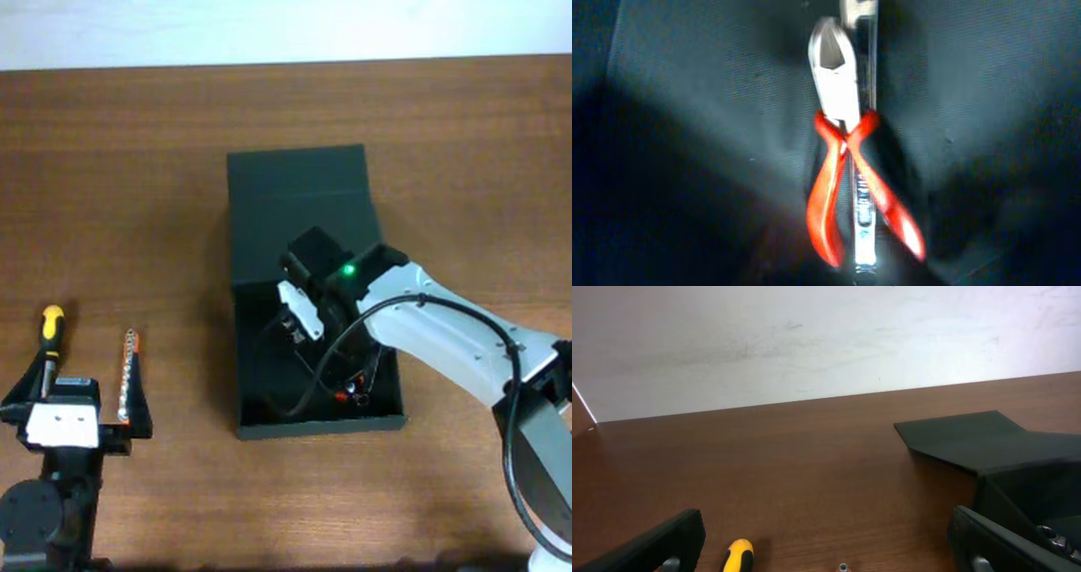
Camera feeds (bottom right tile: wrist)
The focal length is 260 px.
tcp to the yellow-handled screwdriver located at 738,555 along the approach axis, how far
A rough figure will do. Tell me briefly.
93 millimeters ahead.

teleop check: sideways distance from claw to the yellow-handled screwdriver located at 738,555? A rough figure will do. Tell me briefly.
Maybe 83 millimeters left.

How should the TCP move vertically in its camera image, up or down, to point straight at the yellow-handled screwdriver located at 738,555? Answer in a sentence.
The answer is down.

